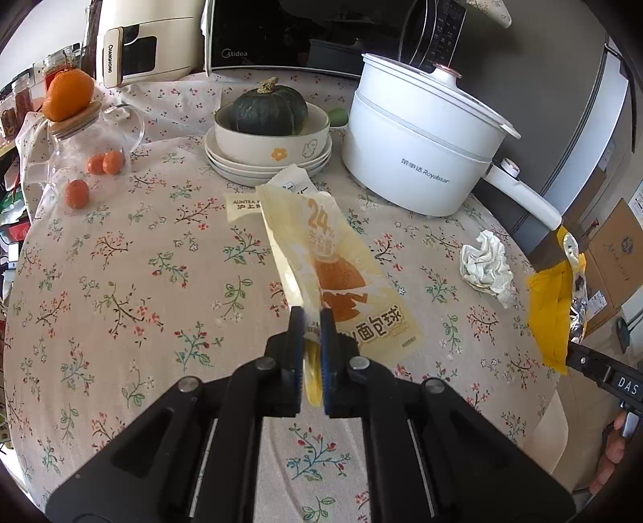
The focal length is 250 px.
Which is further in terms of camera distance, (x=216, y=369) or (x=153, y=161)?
(x=153, y=161)

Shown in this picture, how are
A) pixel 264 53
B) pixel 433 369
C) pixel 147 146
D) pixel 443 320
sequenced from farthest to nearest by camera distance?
1. pixel 147 146
2. pixel 264 53
3. pixel 443 320
4. pixel 433 369

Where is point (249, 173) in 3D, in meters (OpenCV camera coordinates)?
(-0.069, -0.089, 0.262)

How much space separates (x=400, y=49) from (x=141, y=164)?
0.491 m

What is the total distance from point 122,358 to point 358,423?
0.649 feet

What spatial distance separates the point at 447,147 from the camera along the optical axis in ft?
0.743

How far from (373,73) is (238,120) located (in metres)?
0.169

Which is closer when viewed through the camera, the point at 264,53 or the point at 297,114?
the point at 297,114

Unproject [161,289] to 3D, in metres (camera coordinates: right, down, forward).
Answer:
(-0.136, 0.033, 0.194)

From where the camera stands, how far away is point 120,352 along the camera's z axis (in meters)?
0.149

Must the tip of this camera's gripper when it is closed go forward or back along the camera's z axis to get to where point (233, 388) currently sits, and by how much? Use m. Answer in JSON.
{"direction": "back", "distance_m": 0.068}

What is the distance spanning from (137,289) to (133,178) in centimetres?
19.3

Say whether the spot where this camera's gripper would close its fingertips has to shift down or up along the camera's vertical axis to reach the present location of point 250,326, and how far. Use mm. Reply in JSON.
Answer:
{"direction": "down", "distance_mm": 25}

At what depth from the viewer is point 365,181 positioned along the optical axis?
0.314 metres

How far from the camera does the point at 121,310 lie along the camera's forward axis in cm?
17.1

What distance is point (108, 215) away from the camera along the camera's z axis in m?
0.229

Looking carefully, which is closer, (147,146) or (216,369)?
(216,369)

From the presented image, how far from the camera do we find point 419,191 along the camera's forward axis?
28.1 centimetres

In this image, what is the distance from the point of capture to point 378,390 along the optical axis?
0.062 meters

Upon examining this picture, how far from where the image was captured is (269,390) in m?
0.069

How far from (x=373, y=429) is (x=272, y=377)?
0.037m

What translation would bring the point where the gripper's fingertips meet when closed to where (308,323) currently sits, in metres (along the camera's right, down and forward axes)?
(-0.001, -0.001, -0.016)

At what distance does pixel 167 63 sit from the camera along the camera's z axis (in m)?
0.302

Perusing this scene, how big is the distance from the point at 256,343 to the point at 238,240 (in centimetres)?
10.9

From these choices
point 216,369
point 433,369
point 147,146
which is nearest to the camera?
point 216,369

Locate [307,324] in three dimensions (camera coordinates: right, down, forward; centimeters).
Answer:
(-0.2, 3.4, 11.4)

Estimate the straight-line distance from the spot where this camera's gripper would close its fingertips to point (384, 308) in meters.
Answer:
0.043
